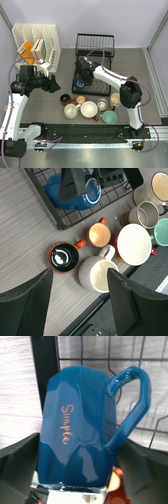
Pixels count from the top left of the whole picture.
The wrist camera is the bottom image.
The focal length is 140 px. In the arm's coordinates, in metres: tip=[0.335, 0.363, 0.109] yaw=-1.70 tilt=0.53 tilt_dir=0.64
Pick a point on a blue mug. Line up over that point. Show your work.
Blue mug: pixel (79, 441)
Going straight down, the gripper lands at: (77, 436)
Gap right in the image ≈ 0.020 m
Gap up in the image ≈ 0.030 m (as if seen from straight overhead; perspective puts the point's pixel below the landing spot)
Image right, in the arm's axes = (cos(yaw), sin(yaw)) = (cos(-1.70), sin(-1.70)) = (-0.129, -0.992)
Image up, in the arm's axes = (-sin(yaw), cos(yaw)) = (0.992, -0.129)
Move = gap right * image right + gap up * image up = 0.020 * (-0.129, -0.992) + 0.030 * (0.992, -0.129) = (0.027, -0.024) m
Target = tip + move = (0.335, 0.363) + (0.027, -0.024) = (0.362, 0.339) m
Distance to move = sqrt(0.027^2 + (-0.024)^2) = 0.036 m
Already lined up (within 0.02 m)? 0.036 >= 0.02, so no
